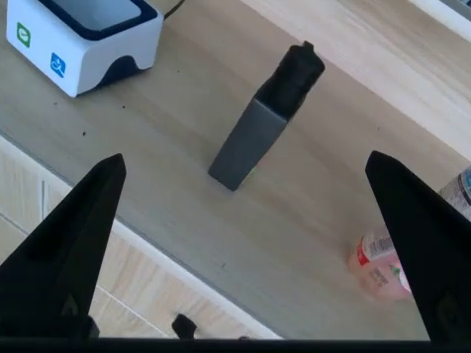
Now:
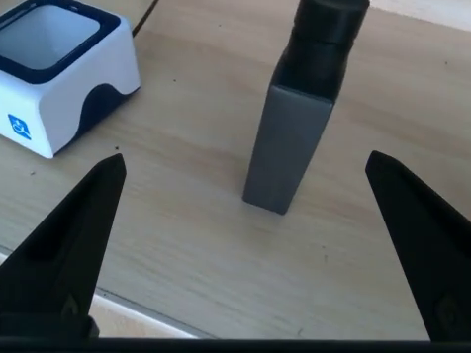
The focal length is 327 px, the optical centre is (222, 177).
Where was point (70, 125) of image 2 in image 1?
[96, 77]
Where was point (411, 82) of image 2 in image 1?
[349, 133]
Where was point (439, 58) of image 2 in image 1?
[374, 123]
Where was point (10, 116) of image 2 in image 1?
[53, 54]
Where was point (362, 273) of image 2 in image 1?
[274, 244]
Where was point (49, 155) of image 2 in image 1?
[73, 95]
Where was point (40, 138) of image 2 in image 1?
[71, 80]
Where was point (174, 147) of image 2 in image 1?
[166, 121]
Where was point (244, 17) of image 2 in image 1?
[244, 40]
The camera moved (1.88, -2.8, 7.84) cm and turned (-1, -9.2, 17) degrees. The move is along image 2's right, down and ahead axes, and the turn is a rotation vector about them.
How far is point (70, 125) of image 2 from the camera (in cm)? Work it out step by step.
Match in image 1: (96, 77)
Lens distortion: small
Corrected for the turn = (96, 77) rotated by (1, 9.2, -17) degrees = (129, 108)
Shift in x = 129 − 70 = 59 px
Pixels from centre = 129 − 222 = -93 px
Depth = (focal length × move right − pixels from centre × move ahead) ÷ shift = (327 × 1.88 − (-93) × 7.84) ÷ 59 = (614.76 − (-729.12)) ÷ 59 = 1343.88 ÷ 59 = 22.8 cm
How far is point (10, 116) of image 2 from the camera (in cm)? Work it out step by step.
Match in image 1: (53, 54)
Lens distortion: small
Corrected for the turn = (53, 54) rotated by (1, 9.2, -17) degrees = (87, 101)
Shift in x = 87 − 10 = 77 px
Pixels from centre = 87 − 222 = -135 px
Depth = (focal length × move right − pixels from centre × move ahead) ÷ shift = (327 × 1.88 − (-135) × 7.84) ÷ 77 = (614.76 − (-1058.4)) ÷ 77 = 1673.16 ÷ 77 = 21.7 cm
